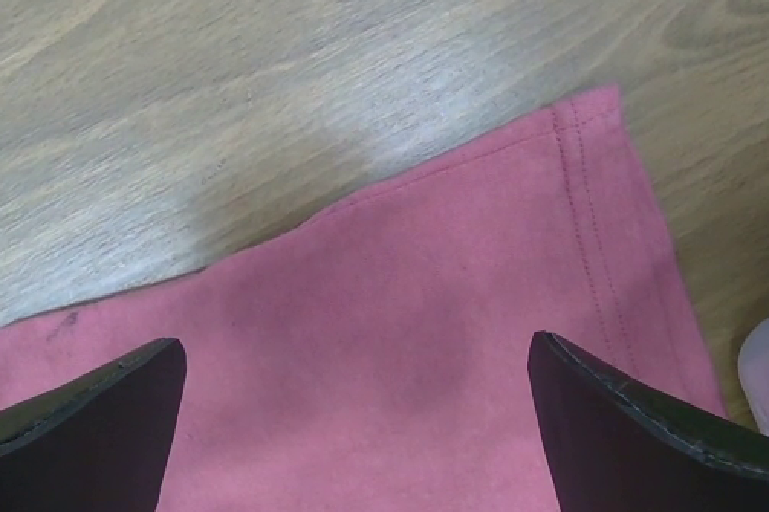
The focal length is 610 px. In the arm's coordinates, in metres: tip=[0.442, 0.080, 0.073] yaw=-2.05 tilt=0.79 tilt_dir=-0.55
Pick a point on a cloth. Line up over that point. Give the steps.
Cloth: pixel (358, 489)
Going straight down, the gripper lands at: (350, 323)
Error right in the picture ≈ 0.002 m
Error up in the picture ≈ -0.055 m
Picture right, in the arm's axes = (cos(yaw), sin(yaw)) = (cos(-2.05), sin(-2.05)) = (-0.461, -0.887)
Picture up, in the arm's axes = (-sin(yaw), cos(yaw)) = (0.887, -0.461)
Move = error right * picture right + error up * picture up = 0.002 * (-0.461, -0.887) + (-0.055) * (0.887, -0.461) = (-0.050, 0.024) m
Goal = tip + move = (0.442, 0.080) + (-0.050, 0.024) = (0.392, 0.104) m
Distance to move = sqrt((-0.050)^2 + 0.024^2) = 0.055 m
Already lined up (within 0.02 m)? 0.055 >= 0.02, so no
